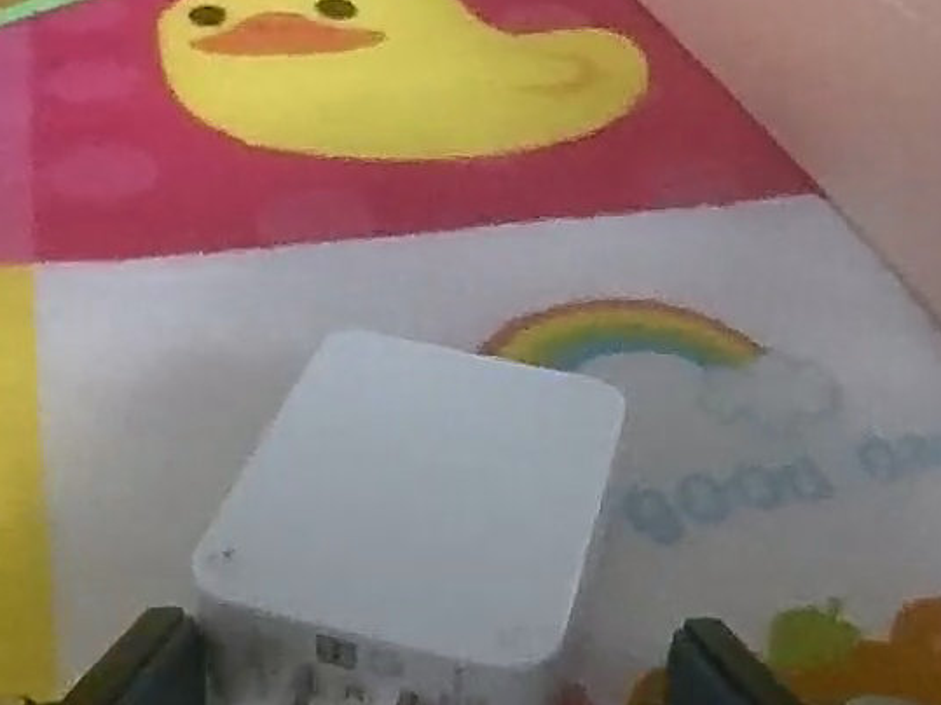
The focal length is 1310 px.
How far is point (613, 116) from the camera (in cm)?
29.8
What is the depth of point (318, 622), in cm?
14.5
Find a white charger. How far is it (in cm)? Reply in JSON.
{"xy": [412, 564], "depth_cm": 15.2}
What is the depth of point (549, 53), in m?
0.324
